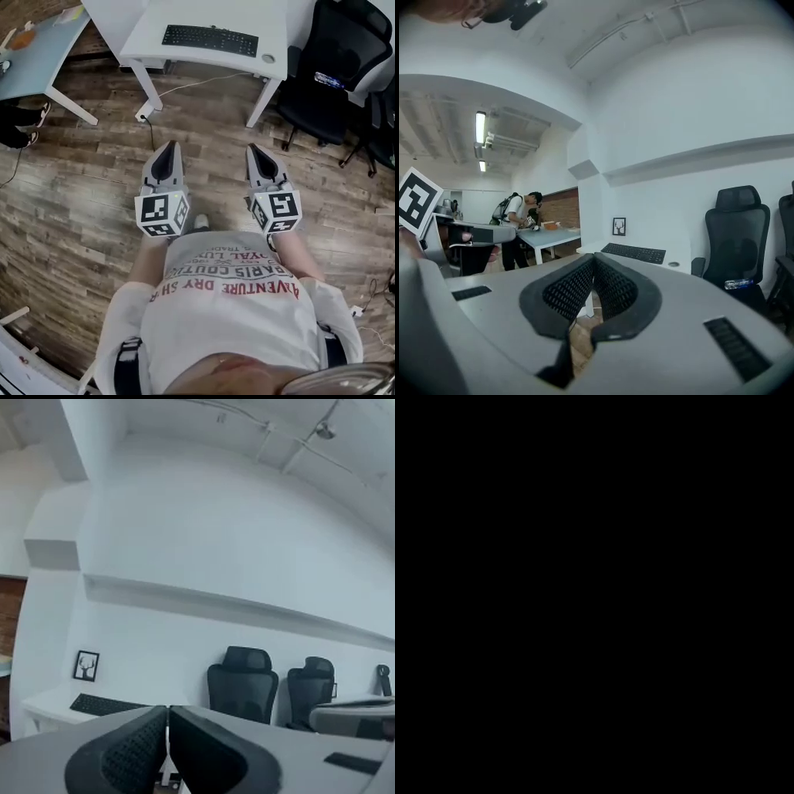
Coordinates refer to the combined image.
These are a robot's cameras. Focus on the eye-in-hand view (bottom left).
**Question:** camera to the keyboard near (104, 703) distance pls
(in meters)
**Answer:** Roughly 0.622 m.

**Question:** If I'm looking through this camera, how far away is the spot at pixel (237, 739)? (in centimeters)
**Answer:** Roughly 6.0 cm.

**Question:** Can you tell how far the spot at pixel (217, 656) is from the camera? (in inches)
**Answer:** Roughly 49.7 in.

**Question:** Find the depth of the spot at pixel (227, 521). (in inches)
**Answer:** Roughly 54.5 in.

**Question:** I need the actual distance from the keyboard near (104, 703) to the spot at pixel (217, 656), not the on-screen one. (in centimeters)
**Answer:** Roughly 85.2 cm.

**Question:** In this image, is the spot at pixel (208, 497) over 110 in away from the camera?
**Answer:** No.

